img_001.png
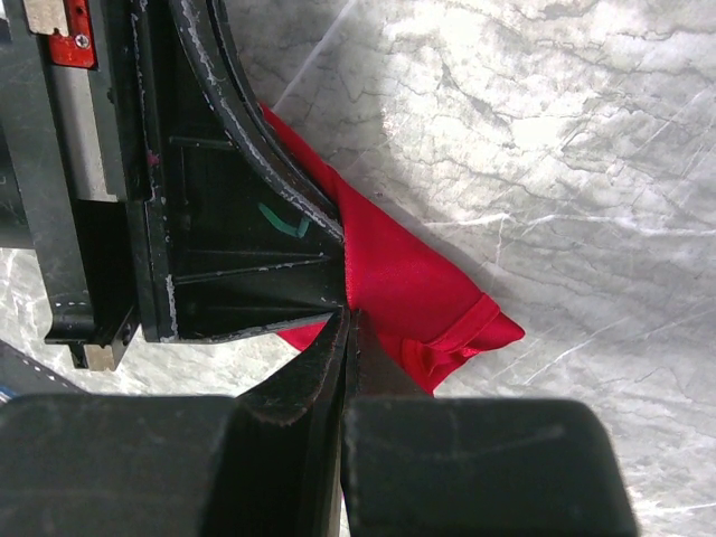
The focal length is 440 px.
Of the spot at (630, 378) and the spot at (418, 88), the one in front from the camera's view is the spot at (418, 88).
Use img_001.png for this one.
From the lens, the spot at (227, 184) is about 0.127 metres away.
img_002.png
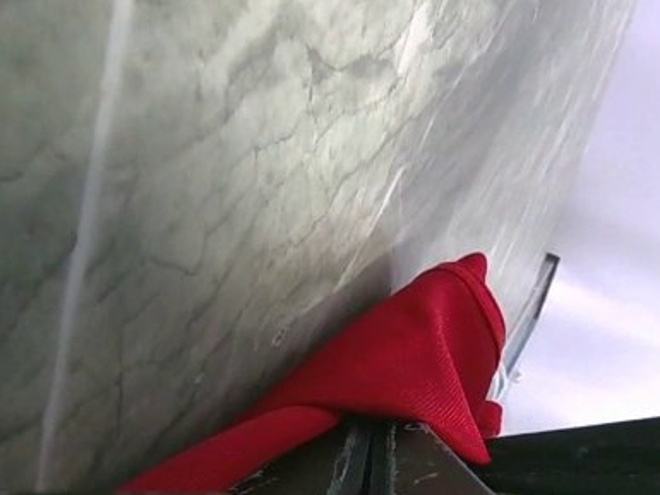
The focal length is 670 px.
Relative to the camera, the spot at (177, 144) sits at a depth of 0.076 metres.
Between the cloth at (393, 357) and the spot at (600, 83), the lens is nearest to the cloth at (393, 357).
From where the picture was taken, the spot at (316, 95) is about 0.098 metres away.
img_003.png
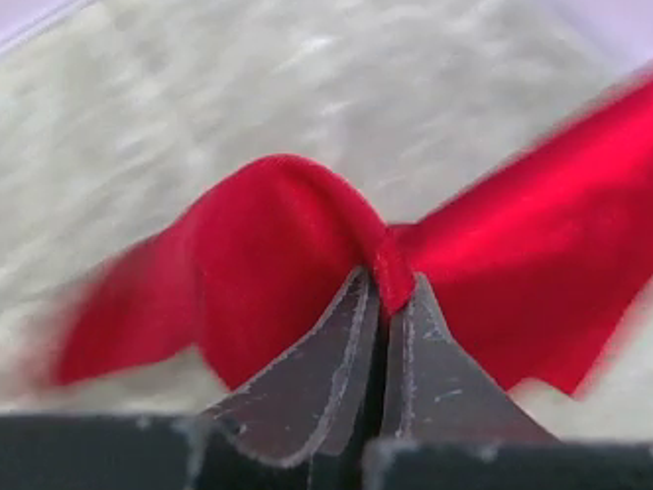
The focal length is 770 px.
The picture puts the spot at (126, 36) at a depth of 0.620 metres.
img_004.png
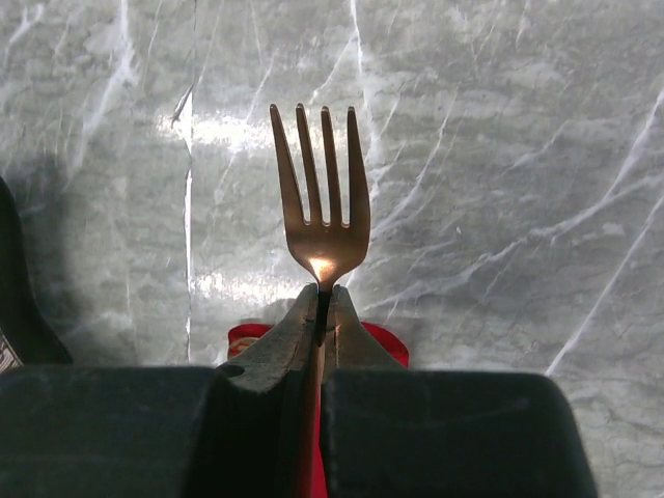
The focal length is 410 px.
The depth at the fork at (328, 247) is 0.128 metres.
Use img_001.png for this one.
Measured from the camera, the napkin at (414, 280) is 0.151 metres away.
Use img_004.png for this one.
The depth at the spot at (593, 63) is 0.167 metres.
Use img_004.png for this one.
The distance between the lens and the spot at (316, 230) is 0.128 metres.
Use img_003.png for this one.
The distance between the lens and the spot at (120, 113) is 0.592 metres.
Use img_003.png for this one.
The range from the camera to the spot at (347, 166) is 0.620 metres.
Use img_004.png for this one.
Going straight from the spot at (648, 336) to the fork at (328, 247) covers 0.161 metres.
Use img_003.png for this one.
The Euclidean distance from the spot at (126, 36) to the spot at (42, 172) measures 0.135 metres.
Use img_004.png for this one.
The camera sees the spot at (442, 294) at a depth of 0.196 metres.
